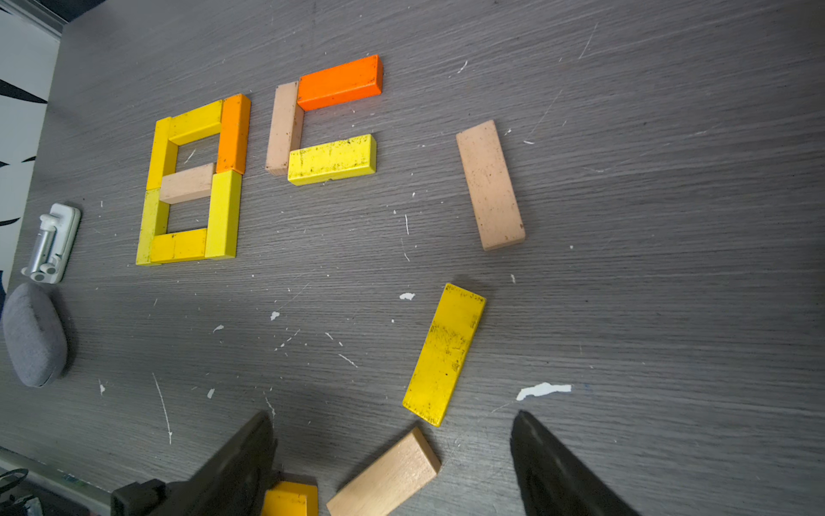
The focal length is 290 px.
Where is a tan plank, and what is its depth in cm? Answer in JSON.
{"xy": [499, 222], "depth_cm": 20.6}
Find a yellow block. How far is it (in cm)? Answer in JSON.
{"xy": [459, 308], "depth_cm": 20.8}
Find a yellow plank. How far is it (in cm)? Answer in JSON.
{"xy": [224, 201], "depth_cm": 31.7}
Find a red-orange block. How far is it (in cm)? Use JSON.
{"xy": [353, 81], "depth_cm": 27.4}
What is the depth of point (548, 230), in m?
0.206
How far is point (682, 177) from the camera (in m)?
0.181
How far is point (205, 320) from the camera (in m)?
0.324
